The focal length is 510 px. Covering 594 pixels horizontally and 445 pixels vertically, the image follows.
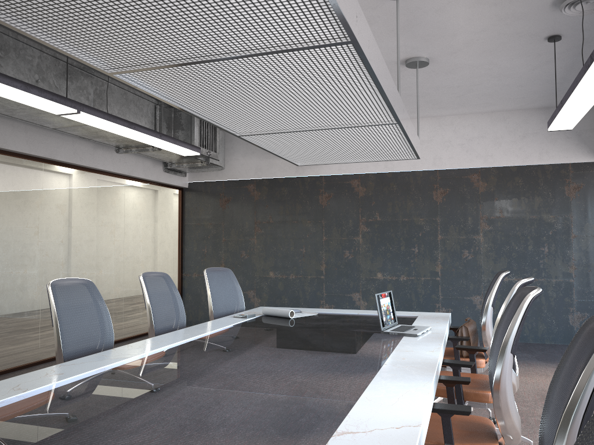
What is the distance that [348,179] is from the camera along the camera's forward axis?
27.0ft

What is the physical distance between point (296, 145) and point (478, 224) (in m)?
3.95

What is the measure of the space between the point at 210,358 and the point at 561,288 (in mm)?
6043

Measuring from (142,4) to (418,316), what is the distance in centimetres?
344

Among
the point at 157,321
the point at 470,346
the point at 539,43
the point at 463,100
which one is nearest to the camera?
the point at 470,346

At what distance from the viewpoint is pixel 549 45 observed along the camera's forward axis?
5.09m

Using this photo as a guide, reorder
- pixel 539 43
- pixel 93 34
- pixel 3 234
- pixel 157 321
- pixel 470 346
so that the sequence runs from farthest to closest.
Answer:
1. pixel 3 234
2. pixel 539 43
3. pixel 157 321
4. pixel 470 346
5. pixel 93 34

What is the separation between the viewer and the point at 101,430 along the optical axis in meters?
1.73

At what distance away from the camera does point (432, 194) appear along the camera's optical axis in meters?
7.81

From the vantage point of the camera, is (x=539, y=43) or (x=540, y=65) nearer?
(x=539, y=43)

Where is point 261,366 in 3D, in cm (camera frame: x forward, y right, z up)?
(265, -18, -74)

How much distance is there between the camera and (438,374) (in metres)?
2.67

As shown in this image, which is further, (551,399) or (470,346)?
(470,346)

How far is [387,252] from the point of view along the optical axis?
7.98 metres

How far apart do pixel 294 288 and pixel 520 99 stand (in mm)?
4376

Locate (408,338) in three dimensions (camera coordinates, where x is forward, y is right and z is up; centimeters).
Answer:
(342, 74, -77)

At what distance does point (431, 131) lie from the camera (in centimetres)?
786

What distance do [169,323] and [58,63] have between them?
2824 mm

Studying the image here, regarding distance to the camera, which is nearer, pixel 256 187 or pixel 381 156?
pixel 381 156

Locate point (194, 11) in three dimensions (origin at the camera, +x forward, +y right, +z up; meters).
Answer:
(2.08, -0.41, 0.85)

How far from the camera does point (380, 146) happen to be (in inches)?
192

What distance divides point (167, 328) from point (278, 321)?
90 centimetres

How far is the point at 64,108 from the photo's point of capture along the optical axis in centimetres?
401
